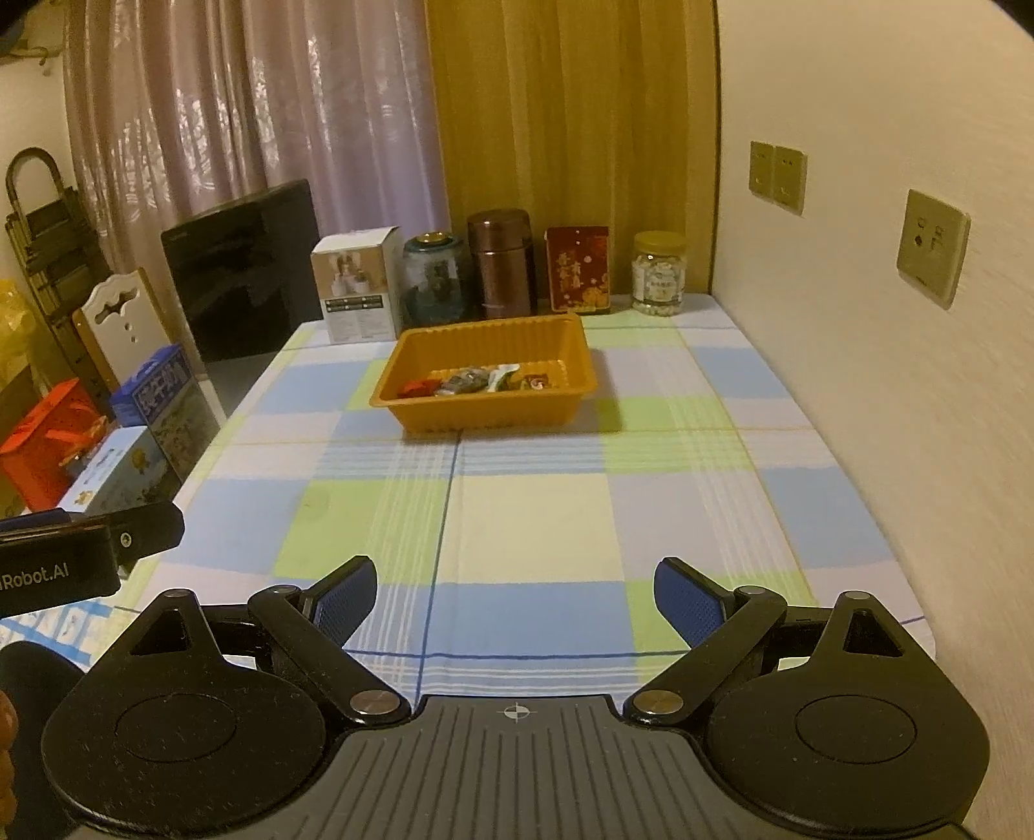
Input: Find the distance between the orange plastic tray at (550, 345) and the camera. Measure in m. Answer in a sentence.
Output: From the lens, the orange plastic tray at (550, 345) is about 0.718 m away.
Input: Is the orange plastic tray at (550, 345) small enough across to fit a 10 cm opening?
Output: No
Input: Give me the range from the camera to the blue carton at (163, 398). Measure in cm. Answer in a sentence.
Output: The estimated depth of the blue carton at (163, 398) from the camera is 89.8 cm.
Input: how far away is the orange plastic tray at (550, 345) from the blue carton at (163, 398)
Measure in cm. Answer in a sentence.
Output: The segment joining the blue carton at (163, 398) and the orange plastic tray at (550, 345) has a length of 88.4 cm.
